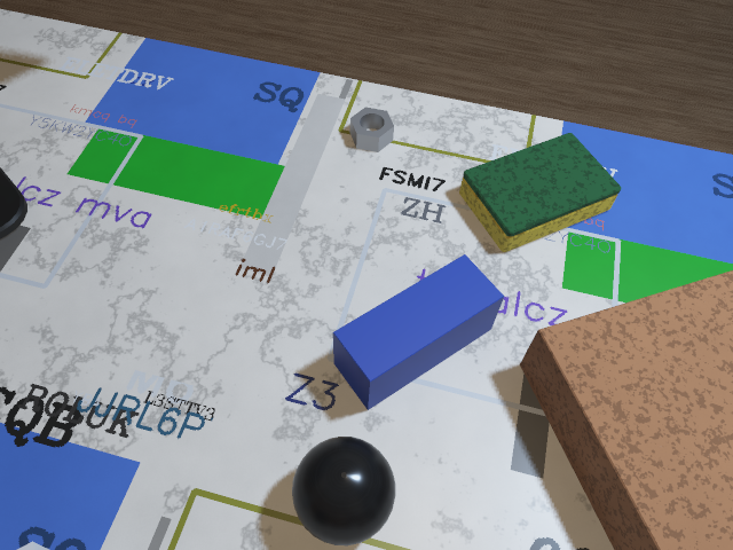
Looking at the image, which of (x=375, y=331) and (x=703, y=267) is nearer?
(x=375, y=331)

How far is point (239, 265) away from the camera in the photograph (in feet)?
1.521

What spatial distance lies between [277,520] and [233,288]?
163mm

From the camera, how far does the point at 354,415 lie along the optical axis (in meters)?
0.404

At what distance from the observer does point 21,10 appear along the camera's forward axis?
1856 mm

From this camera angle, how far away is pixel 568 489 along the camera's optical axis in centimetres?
38.2

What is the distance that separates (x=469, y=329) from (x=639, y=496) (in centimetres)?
13.5

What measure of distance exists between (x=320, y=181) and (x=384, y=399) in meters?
0.190

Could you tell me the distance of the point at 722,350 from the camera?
1.244 ft

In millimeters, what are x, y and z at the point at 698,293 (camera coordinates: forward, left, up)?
(400, -208, -12)

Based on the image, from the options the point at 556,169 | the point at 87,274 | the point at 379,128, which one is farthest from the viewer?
the point at 379,128

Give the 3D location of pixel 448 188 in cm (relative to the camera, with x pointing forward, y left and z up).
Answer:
(50.9, -6.5, 6.9)

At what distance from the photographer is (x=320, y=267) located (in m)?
0.464

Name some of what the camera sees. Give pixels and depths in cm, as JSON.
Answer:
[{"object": "sponge", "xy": [537, 190], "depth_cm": 47.6}, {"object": "ball", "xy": [344, 490], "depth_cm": 32.3}, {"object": "nut", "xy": [371, 136], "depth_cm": 51.5}, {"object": "block", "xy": [415, 330], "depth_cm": 38.7}]

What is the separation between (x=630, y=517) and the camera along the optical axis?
336 millimetres

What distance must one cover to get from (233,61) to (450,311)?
0.339 metres

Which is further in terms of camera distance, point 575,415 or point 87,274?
point 87,274

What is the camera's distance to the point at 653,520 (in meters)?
0.325
